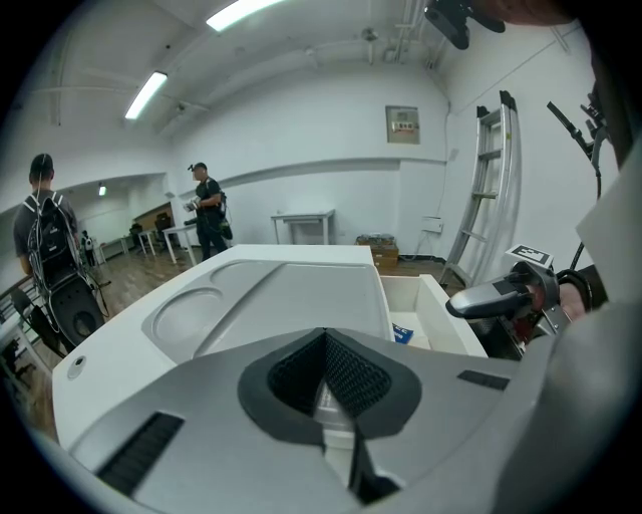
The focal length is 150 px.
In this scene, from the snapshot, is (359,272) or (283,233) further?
(283,233)

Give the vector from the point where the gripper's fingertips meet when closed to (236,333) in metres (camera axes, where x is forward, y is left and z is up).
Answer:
(0.001, 0.082, -0.013)

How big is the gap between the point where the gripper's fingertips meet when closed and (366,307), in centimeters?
4.5

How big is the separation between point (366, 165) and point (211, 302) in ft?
7.670

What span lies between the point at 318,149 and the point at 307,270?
2.280 m

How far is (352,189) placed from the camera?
2092 millimetres

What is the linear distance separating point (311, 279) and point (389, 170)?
7.525ft

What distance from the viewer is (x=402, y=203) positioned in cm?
196.4

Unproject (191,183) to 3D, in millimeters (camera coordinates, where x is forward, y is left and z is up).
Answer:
(2488, 2872, 1574)

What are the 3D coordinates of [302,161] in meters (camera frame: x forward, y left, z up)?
(2.009, 0.310, 1.389)

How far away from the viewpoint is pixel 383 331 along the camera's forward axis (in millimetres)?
112

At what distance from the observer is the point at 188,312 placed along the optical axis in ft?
0.420

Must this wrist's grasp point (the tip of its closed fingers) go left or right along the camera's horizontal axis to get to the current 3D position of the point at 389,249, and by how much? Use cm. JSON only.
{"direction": "right", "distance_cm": 89.8}

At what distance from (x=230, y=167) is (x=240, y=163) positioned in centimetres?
24.1

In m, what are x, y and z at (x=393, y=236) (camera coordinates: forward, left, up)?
(2.153, -1.052, 0.289)

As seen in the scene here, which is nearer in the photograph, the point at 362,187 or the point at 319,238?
the point at 362,187

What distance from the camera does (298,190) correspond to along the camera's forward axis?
7.407 feet

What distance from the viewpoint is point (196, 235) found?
305.6 centimetres

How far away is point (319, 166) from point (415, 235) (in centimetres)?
177.3

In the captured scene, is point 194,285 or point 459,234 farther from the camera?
point 459,234

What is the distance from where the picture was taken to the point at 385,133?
1.621 metres

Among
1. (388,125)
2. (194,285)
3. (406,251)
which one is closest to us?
(194,285)

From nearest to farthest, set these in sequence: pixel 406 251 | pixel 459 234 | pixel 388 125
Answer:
pixel 459 234
pixel 388 125
pixel 406 251

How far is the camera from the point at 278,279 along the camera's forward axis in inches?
7.46

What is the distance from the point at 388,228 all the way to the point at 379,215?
0.246m

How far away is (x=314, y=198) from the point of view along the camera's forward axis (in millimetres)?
2256
